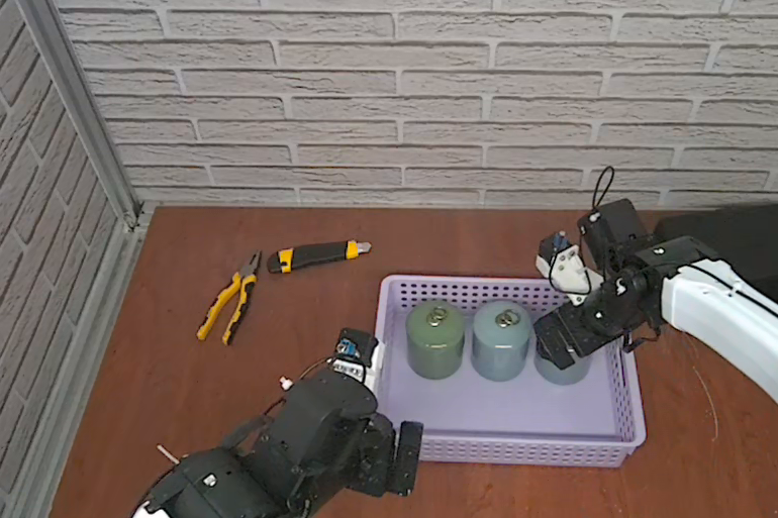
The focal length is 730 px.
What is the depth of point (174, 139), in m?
1.16
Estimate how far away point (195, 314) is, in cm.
109.0
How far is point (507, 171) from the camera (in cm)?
121.2
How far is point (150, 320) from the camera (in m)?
1.09
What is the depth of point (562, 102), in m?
1.11
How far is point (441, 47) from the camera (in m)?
1.04
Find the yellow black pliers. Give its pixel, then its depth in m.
(238, 291), 1.099 m
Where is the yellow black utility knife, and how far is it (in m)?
(282, 263), 1.139 m
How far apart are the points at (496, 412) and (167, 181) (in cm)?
67.6
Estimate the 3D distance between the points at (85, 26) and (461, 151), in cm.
56.9
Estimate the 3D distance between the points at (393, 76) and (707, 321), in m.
0.63
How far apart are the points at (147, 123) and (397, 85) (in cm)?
40.1
